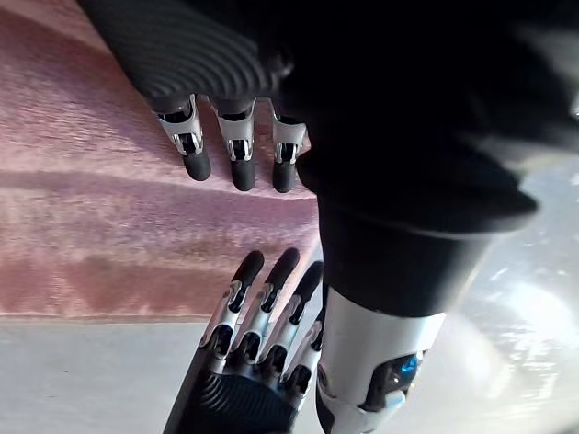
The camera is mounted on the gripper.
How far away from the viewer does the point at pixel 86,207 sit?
about 19.6 centimeters
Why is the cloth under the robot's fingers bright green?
The cloth isn't green; it's pink.
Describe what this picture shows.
Black and silver robotic hands are seen close up above a soft pink cloth lying on a pale grey surface.
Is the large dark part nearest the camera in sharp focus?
No, it's blurry.
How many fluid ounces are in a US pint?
16 fluid ounces
